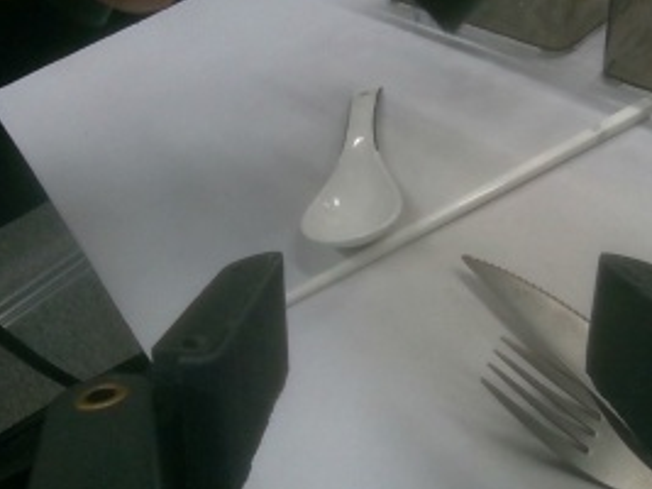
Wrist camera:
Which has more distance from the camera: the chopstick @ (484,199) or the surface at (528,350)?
The chopstick @ (484,199) sits farther back.
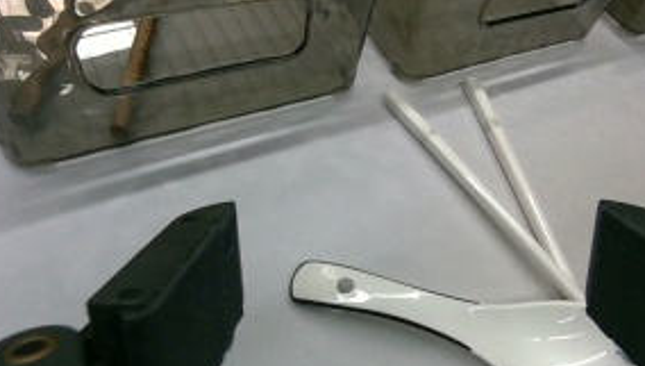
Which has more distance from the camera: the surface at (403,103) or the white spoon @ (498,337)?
The surface at (403,103) sits farther back.
